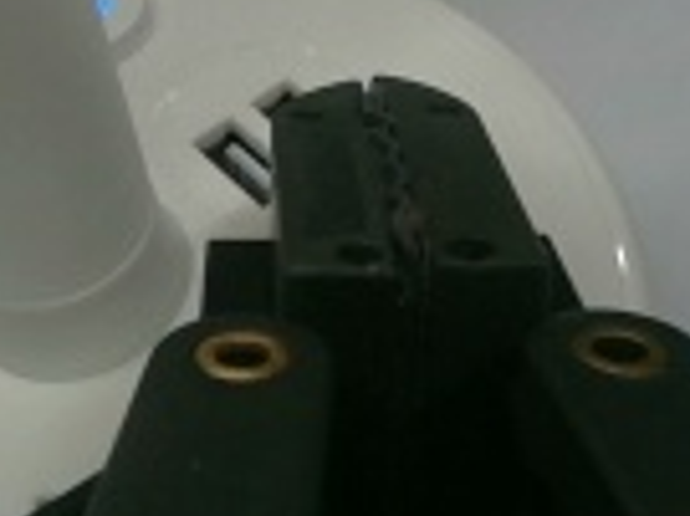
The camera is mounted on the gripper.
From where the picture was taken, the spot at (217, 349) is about 7.2 centimeters away.
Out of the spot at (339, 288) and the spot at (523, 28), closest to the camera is the spot at (339, 288).
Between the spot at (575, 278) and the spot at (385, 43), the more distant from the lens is the spot at (385, 43).
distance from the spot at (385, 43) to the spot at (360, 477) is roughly 6.7 centimeters
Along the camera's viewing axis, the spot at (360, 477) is 8.0 centimeters out.
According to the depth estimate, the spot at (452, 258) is 7.7 centimeters from the camera.
